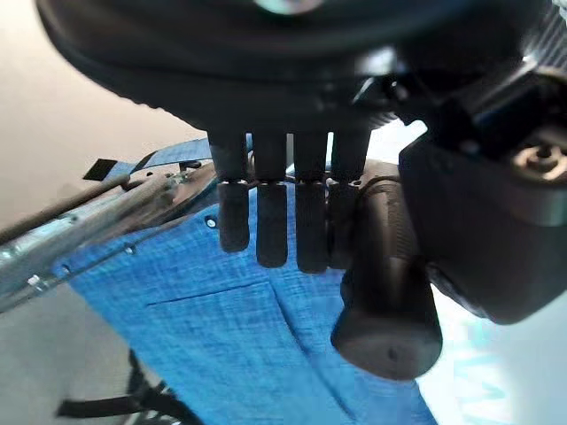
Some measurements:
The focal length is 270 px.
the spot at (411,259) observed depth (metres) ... 0.076
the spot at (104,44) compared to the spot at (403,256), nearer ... spot at (104,44)
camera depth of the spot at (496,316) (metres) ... 0.066
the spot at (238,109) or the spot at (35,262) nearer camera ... spot at (238,109)
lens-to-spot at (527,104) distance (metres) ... 0.045
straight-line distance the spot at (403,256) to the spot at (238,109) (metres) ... 0.061
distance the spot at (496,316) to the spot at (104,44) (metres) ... 0.105
